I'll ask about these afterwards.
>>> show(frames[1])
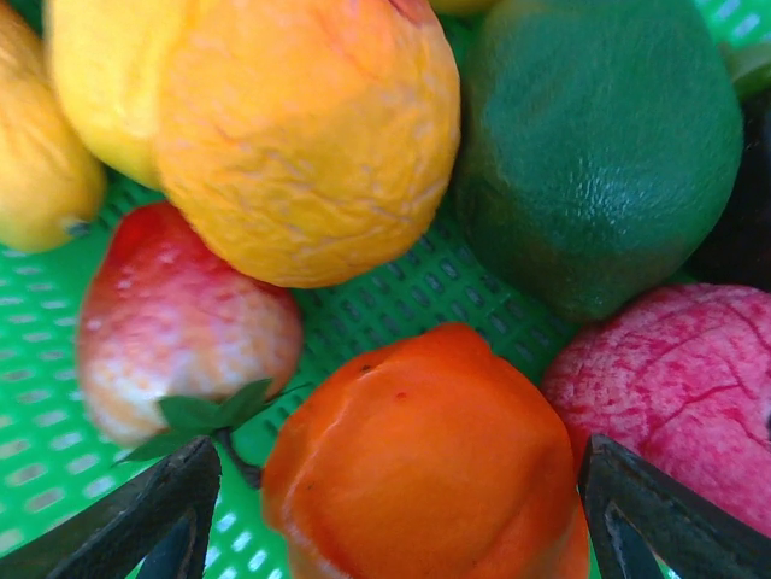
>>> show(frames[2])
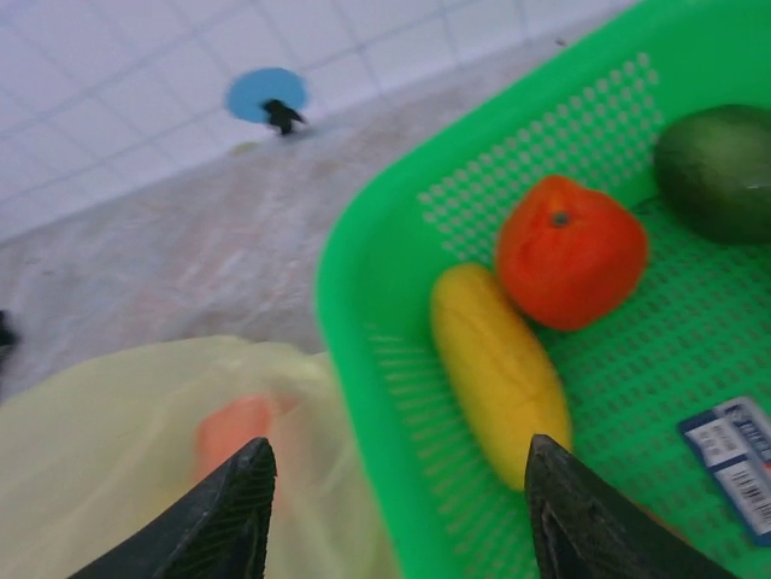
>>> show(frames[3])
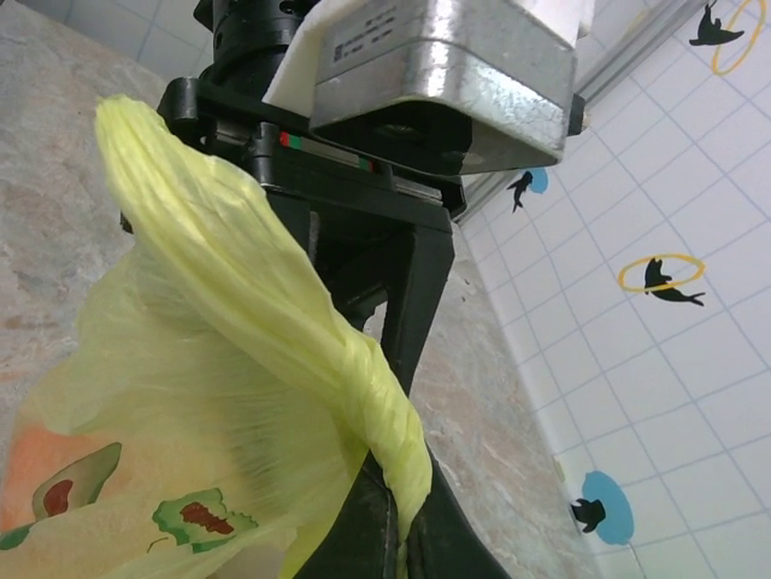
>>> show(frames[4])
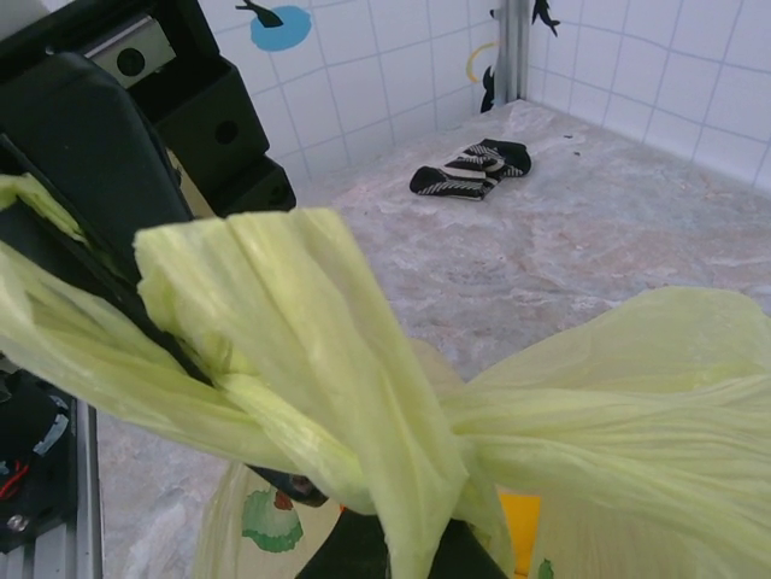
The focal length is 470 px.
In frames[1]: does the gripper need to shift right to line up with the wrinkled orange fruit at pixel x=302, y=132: No
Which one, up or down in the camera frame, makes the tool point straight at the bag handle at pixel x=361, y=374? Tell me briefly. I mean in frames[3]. Up, in its own frame.
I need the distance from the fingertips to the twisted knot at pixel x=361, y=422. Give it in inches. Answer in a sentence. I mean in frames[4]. I'd put it at 1.1 inches.
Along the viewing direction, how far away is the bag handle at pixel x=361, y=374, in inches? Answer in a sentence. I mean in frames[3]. It's 3.3 inches away.
